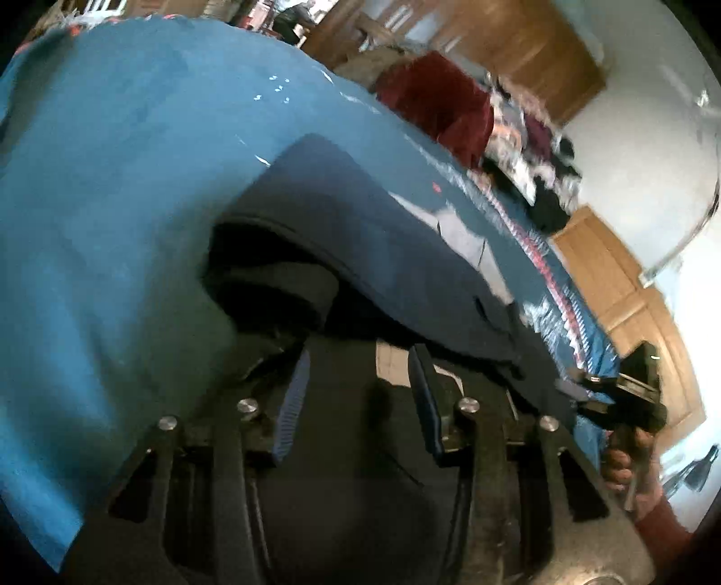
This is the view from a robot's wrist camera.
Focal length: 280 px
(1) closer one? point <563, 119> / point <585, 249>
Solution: point <585, 249>
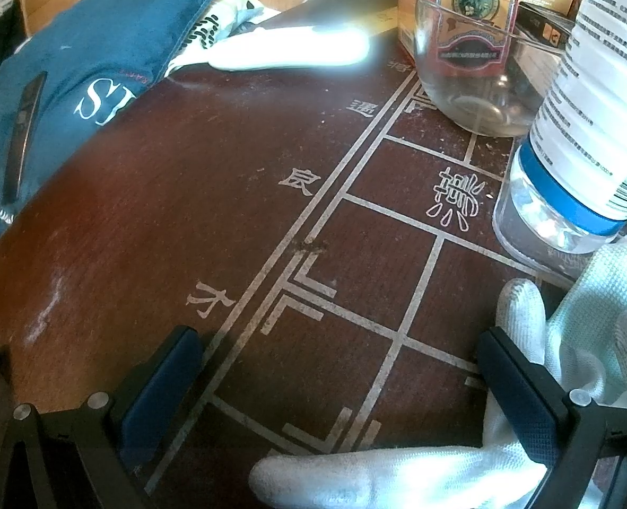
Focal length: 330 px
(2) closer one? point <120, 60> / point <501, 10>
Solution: point <501, 10>
